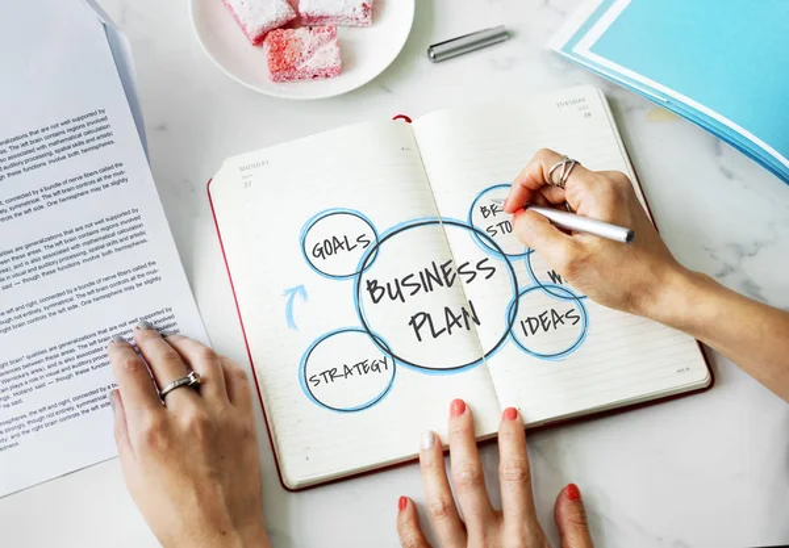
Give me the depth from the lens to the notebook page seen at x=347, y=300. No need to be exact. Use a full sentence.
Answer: From the viewpoint of this photo, the notebook page seen at x=347, y=300 is 28 inches away.
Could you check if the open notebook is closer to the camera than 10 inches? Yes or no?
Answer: no
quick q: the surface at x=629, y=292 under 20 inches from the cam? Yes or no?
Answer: no
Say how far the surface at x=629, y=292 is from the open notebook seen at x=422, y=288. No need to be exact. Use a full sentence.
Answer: The distance separating the surface at x=629, y=292 and the open notebook seen at x=422, y=288 is roughly 5 inches.
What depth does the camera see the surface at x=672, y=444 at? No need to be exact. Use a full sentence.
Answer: Looking through the camera, the surface at x=672, y=444 is about 27 inches away.
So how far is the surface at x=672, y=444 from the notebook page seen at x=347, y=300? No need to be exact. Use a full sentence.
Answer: As the crow flies, the surface at x=672, y=444 to the notebook page seen at x=347, y=300 is 9 inches.
